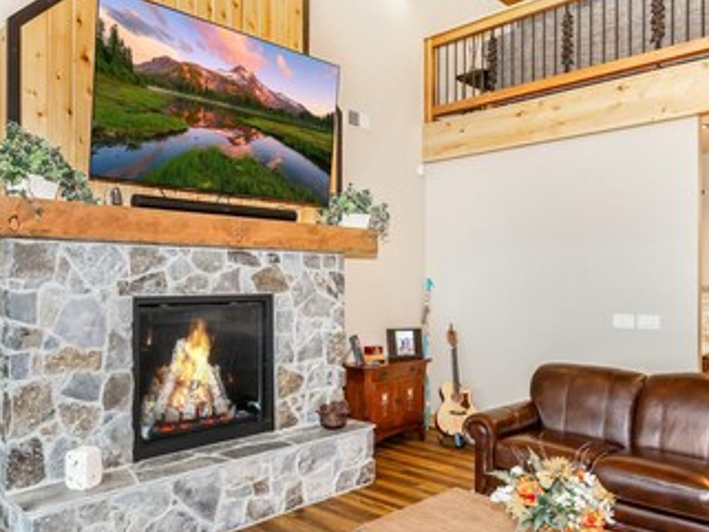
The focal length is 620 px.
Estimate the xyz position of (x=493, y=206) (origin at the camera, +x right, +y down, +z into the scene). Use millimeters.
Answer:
(1272, -519, 6006)

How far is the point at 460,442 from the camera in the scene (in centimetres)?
544

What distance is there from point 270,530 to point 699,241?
3759 mm

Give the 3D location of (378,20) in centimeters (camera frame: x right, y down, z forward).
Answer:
(19, -222, 608)

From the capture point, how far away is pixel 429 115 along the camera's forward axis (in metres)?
6.43

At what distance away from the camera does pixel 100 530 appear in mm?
2911

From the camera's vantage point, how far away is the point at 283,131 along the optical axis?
427cm

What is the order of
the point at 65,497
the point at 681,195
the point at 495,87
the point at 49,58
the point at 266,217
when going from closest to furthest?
1. the point at 65,497
2. the point at 49,58
3. the point at 266,217
4. the point at 681,195
5. the point at 495,87

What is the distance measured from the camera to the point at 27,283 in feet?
9.95

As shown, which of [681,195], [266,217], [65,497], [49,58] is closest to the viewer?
[65,497]

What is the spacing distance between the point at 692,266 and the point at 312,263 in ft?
9.35

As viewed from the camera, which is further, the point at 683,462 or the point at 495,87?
the point at 495,87

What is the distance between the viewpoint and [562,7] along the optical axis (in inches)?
230

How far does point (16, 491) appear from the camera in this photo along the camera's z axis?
2.89 m

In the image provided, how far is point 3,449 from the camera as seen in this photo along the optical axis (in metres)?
2.90

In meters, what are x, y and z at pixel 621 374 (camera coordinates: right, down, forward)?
(1.70, 0.71, 4.05)

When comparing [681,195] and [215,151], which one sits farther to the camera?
[681,195]

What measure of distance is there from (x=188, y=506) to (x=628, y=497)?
2.37 metres

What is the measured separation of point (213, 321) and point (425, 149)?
3297 millimetres

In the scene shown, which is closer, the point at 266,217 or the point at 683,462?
the point at 683,462

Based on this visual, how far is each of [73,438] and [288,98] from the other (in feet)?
8.33

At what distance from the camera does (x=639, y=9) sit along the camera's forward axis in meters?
5.43

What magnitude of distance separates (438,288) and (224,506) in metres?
3.50
